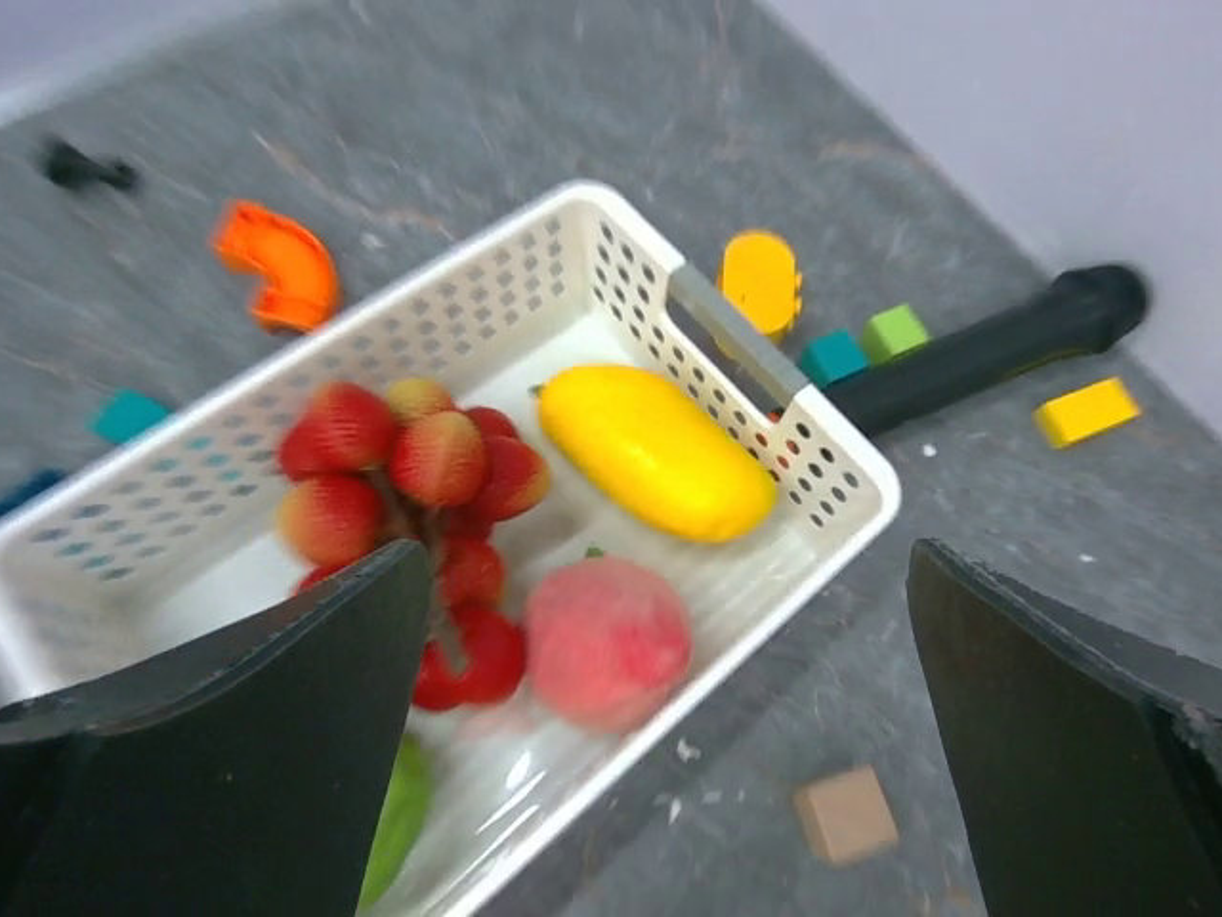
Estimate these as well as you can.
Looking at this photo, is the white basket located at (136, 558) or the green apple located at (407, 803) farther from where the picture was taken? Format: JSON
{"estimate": "white basket"}
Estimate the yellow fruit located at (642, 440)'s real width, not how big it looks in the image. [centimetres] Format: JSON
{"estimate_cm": 5.7}
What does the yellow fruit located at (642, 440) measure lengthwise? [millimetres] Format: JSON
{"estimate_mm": 112}
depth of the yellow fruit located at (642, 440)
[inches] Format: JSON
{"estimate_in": 14.6}
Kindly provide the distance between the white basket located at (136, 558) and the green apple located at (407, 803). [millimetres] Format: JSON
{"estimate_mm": 161}
